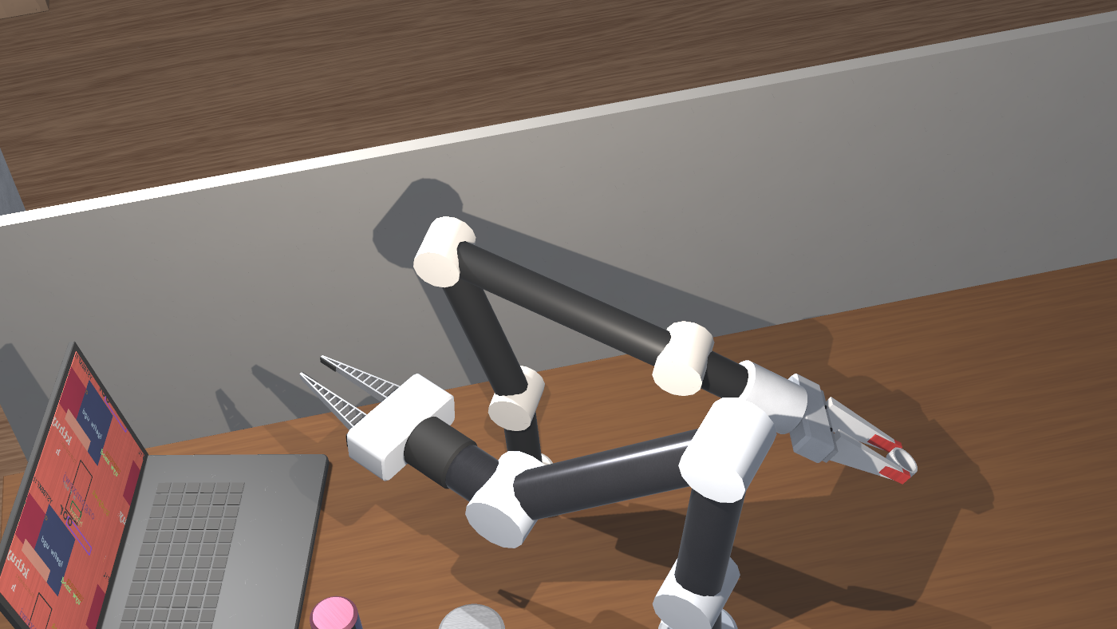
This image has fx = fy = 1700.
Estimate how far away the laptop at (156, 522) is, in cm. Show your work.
True size ≈ 35.6 cm
Endpoints: (22, 477), (308, 575)
Size in the image = √((308 - 22)² + (575 - 477)²) = 302 px
Depth = focal length × true size / size in the image = 1700 × 35.6 / 302 = 200.4 cm
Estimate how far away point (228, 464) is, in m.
2.17
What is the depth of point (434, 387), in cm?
187.9
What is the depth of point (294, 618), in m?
2.00
